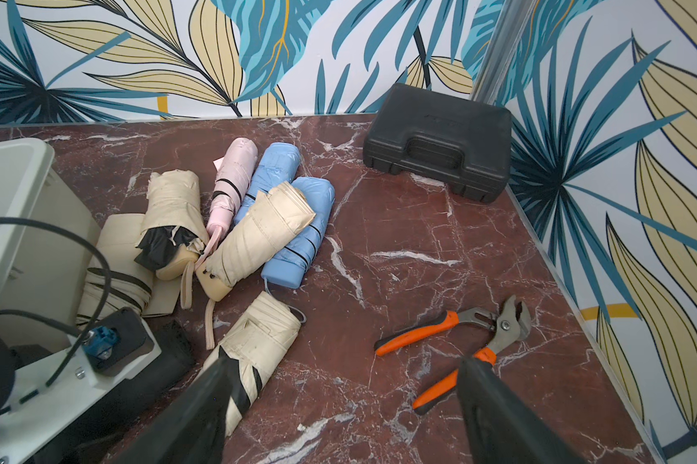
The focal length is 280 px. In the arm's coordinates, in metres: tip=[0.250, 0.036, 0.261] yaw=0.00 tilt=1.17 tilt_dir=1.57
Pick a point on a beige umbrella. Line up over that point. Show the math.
Beige umbrella: pixel (279, 215)
Where the gripper would land: (342, 434)
Error right in the picture ~ -0.085 m
Error up in the picture ~ 0.204 m
Picture right, in the arm's axes = (cos(yaw), sin(yaw)) = (cos(0.00), sin(0.00)) = (1.000, 0.000)
Picture up, in the arm's axes = (-sin(yaw), cos(yaw)) = (0.000, 1.000)
Move = error right * picture right + error up * picture up = -0.085 * (1.000, 0.000) + 0.204 * (0.000, 1.000) = (-0.085, 0.204) m
Goal = tip + move = (0.250, 0.036) + (-0.085, 0.204) = (0.165, 0.240) m
Distance to move = sqrt((-0.085)**2 + 0.204**2) = 0.221 m
Lined up to begin with (within 0.02 m)? 0.221 >= 0.02, so no
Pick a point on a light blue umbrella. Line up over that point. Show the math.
Light blue umbrella: pixel (285, 270)
Where the gripper would land: (342, 434)
Error right in the picture ~ -0.078 m
Error up in the picture ~ 0.157 m
Picture right, in the arm's axes = (cos(yaw), sin(yaw)) = (cos(0.00), sin(0.00)) = (1.000, 0.000)
Picture up, in the arm's axes = (-sin(yaw), cos(yaw)) = (0.000, 1.000)
Move = error right * picture right + error up * picture up = -0.078 * (1.000, 0.000) + 0.157 * (0.000, 1.000) = (-0.078, 0.157) m
Goal = tip + move = (0.250, 0.036) + (-0.078, 0.157) = (0.172, 0.193) m
Distance to move = sqrt((-0.078)**2 + 0.157**2) = 0.175 m
Lined up to begin with (within 0.02 m)? 0.175 >= 0.02, so no
